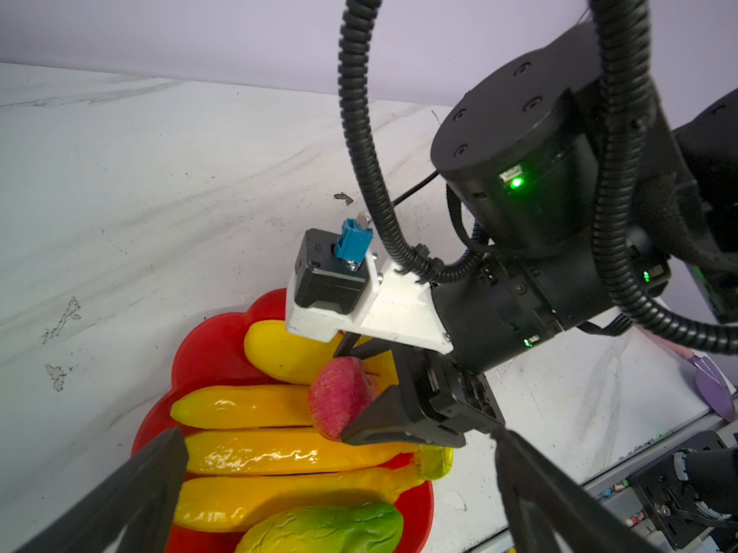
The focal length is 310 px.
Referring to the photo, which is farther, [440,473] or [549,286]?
[440,473]

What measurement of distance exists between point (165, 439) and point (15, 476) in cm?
28.3

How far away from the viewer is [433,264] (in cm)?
16.2

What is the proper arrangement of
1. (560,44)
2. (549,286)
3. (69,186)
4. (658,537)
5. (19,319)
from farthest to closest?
(658,537) > (69,186) > (19,319) > (549,286) > (560,44)

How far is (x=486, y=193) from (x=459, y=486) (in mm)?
317

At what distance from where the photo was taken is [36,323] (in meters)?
0.273

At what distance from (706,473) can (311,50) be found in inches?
32.94

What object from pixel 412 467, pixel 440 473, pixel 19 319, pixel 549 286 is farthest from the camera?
pixel 19 319

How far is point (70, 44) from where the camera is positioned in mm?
441

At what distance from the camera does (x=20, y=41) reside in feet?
1.373

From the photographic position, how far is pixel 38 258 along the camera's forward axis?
0.300 meters

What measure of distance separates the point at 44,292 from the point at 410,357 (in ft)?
1.211

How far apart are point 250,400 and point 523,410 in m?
0.337

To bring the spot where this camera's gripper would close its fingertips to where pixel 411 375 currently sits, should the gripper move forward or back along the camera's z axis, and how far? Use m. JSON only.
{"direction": "forward", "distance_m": 0.085}

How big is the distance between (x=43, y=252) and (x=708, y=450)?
34.35 inches

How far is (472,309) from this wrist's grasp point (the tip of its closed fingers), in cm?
11.0

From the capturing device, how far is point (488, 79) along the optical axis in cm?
14.7

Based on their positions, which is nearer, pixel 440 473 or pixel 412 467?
pixel 440 473

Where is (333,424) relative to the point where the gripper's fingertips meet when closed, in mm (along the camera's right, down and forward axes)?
(-18, 50, 130)

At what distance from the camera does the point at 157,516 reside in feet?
0.255

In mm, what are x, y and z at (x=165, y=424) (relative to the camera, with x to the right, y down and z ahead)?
(-161, 110, 233)

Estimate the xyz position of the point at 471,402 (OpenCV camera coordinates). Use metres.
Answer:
(0.054, 0.063, 0.172)

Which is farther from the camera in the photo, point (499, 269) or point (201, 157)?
point (201, 157)

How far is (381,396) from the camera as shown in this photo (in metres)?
0.190

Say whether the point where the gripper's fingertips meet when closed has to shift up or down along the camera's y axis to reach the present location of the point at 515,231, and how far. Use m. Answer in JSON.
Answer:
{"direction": "up", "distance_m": 0.069}

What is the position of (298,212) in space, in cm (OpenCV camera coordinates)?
(-10.6, -8.9, 45.0)

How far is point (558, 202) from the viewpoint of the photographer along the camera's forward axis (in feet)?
0.429
